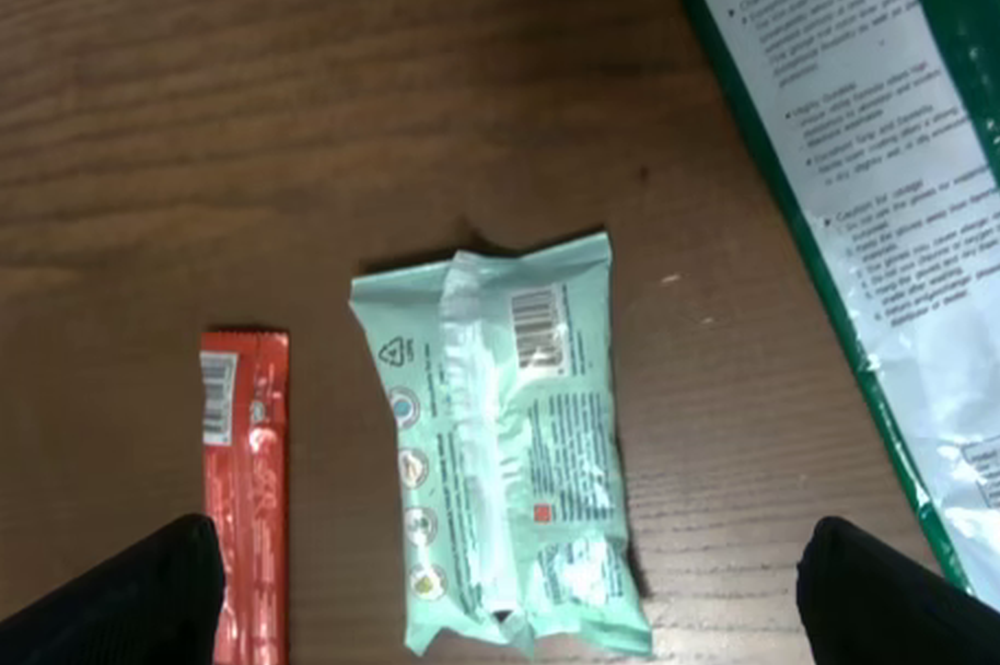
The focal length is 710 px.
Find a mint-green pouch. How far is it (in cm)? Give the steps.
Position in the image: (486, 327)
Edge pixels: (478, 256), (519, 645)
Size in pixels = sqrt((519 - 478)**2 + (645 - 256)**2) = 391 px
Actual size ~ 12.8 cm
Distance = focal length * actual size / size in pixels = 710 * 12.8 / 391 = 23.2 cm
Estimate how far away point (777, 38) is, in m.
0.208
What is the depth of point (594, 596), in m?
0.222
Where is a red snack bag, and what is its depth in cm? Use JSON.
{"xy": [243, 357], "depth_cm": 25.4}
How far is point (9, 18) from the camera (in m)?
0.271
